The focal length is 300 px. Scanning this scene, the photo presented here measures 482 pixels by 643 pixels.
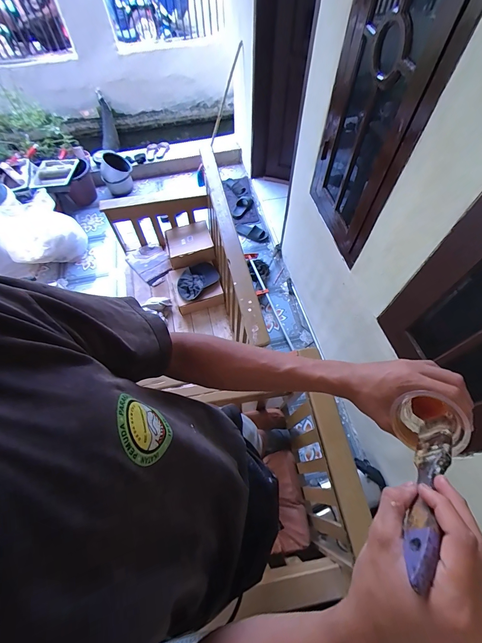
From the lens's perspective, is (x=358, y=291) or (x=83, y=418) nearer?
(x=83, y=418)

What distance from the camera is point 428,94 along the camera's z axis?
2.500ft

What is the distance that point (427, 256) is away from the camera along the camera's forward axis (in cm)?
86.0

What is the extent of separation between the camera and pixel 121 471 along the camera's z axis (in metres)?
0.22

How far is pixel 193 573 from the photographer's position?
302mm

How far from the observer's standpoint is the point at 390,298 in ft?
3.57

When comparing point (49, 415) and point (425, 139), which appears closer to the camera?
point (49, 415)

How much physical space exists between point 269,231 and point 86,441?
248.6 centimetres

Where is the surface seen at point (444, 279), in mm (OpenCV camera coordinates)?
(561, -116, 818)

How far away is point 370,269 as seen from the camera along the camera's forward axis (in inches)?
46.79

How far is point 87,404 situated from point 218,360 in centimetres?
20.3

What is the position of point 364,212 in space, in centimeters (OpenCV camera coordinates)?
(46.7, -41.0, 112.0)

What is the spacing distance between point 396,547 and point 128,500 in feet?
0.66

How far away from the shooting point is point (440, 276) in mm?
832

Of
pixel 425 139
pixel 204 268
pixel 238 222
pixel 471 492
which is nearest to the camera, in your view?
pixel 425 139

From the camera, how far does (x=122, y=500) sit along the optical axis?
211mm

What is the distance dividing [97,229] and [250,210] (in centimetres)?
134.6

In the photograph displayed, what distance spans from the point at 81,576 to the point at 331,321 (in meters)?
1.62

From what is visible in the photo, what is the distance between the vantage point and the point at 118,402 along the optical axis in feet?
0.79

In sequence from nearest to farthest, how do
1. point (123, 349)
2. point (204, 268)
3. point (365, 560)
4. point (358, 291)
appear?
point (365, 560)
point (123, 349)
point (358, 291)
point (204, 268)

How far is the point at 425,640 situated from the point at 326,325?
1.59 metres

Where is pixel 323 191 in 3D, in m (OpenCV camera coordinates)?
(0.403, -0.635, 1.448)

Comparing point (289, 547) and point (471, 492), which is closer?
point (471, 492)
